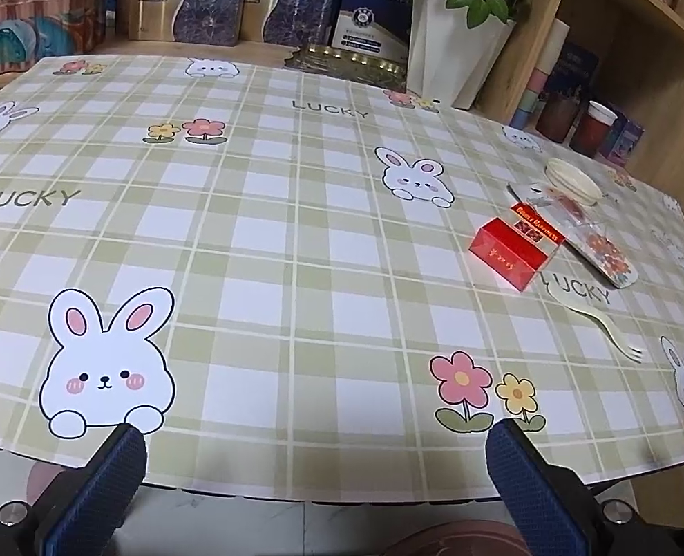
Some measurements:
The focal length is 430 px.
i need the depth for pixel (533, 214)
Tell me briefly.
Roughly 36.6cm.
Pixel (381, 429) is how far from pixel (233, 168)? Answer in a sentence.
That's roughly 24.0cm.
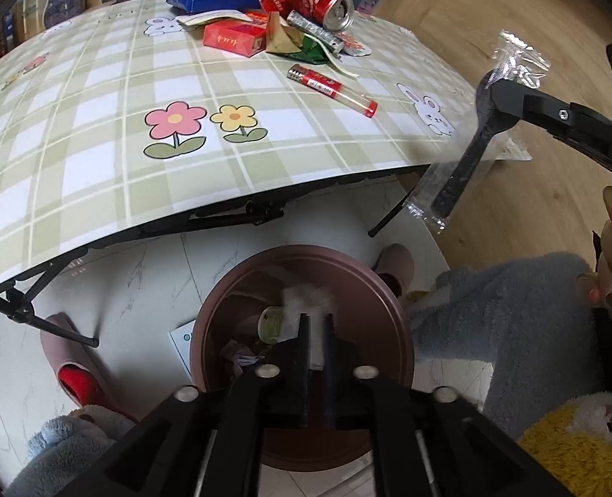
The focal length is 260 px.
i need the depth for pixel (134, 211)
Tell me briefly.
Roughly 10.8cm.
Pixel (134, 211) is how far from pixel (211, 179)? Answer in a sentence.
That's roughly 4.4cm.
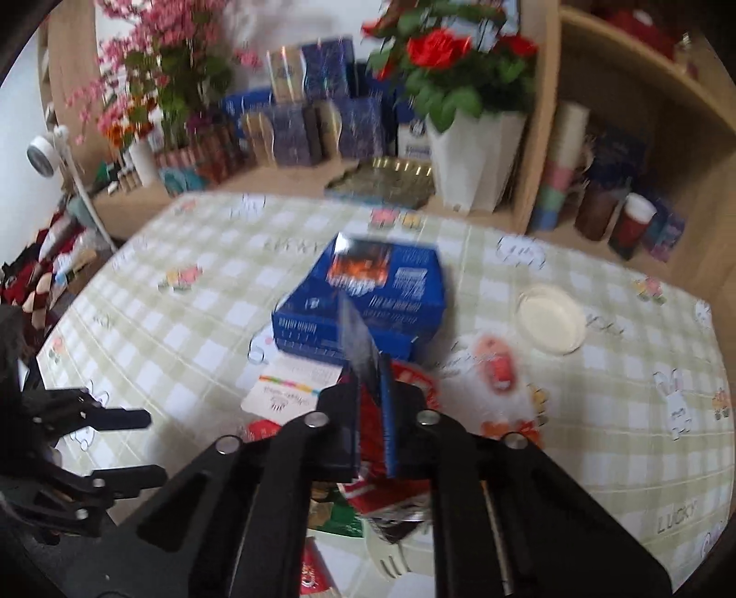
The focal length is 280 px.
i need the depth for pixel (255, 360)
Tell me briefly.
Roughly 25.8cm.
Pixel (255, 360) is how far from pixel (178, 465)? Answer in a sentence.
That's roughly 13.6cm.
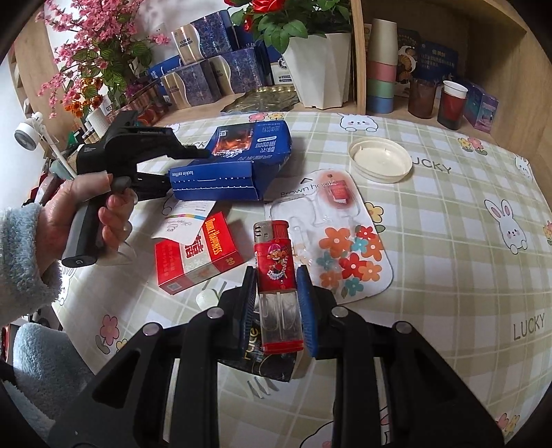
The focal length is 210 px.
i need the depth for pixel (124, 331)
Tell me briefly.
Roughly 17.2cm.
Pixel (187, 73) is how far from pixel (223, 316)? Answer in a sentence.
That's roughly 78.4cm.
